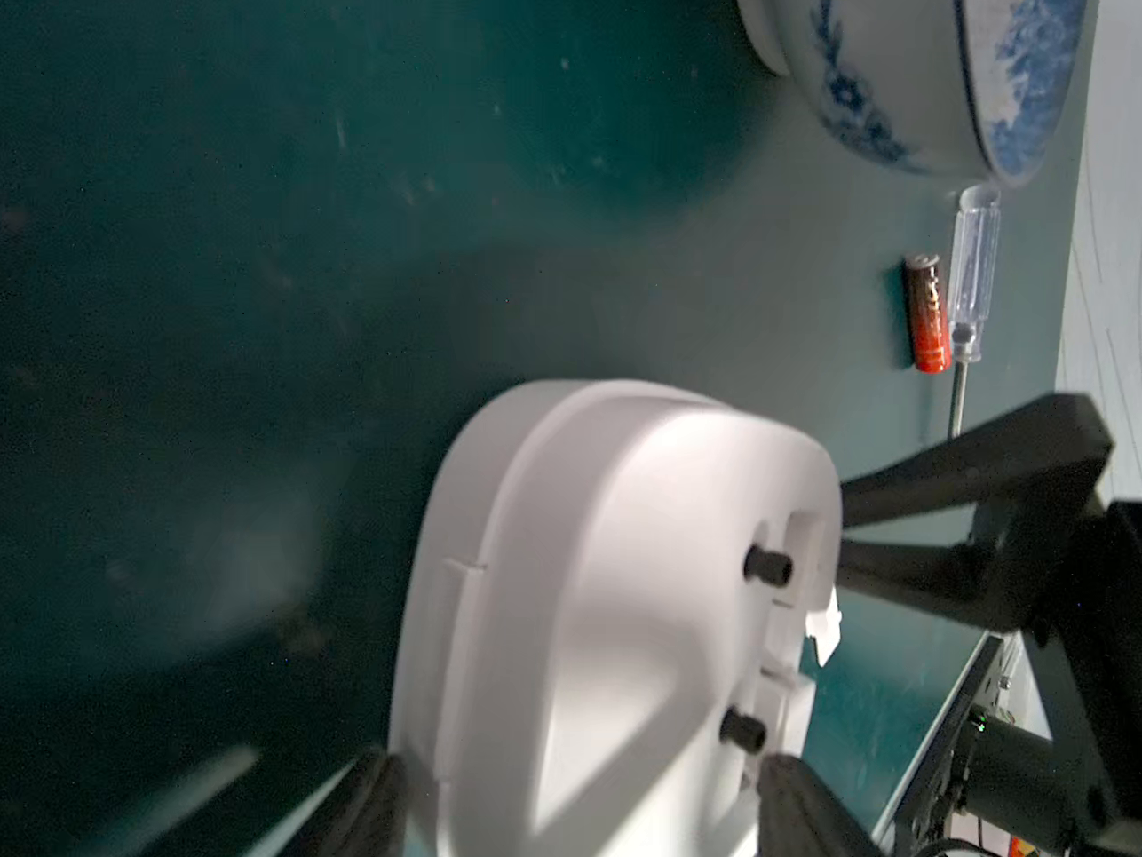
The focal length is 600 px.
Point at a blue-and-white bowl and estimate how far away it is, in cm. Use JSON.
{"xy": [920, 33], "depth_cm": 10.0}
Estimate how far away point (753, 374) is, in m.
0.170
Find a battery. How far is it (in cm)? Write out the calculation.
Location: (925, 296)
Endpoints: (921, 254), (933, 373)
Size in the image = √((933 − 921)² + (373 − 254)²) = 120 px
Physical size ≈ 4.8 cm
Depth = focal length × physical size / size in the image = 600 × 4.8 / 120 = 24.0 cm
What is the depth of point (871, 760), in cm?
30.0
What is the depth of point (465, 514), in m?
0.095
